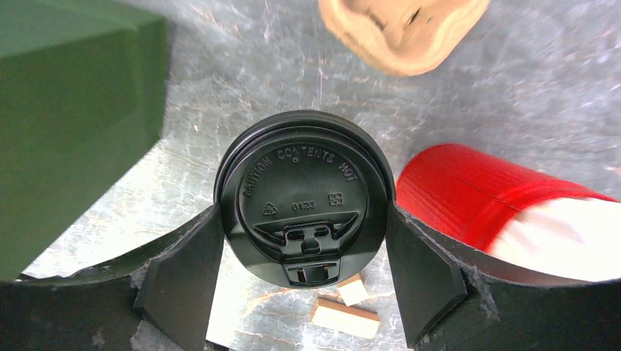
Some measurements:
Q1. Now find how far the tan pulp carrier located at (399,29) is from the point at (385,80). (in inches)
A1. Best guess: 2 inches.

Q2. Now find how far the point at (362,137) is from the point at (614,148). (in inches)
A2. Best guess: 14 inches.

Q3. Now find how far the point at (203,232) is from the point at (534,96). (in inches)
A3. Best guess: 13 inches.

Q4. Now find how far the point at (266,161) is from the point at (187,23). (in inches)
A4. Best guess: 8 inches.

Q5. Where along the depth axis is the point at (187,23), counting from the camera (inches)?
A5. Somewhere near 11 inches.

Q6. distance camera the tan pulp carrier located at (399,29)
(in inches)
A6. About 10 inches from the camera.

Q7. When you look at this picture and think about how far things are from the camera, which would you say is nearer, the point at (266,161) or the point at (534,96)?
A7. The point at (266,161) is closer to the camera.

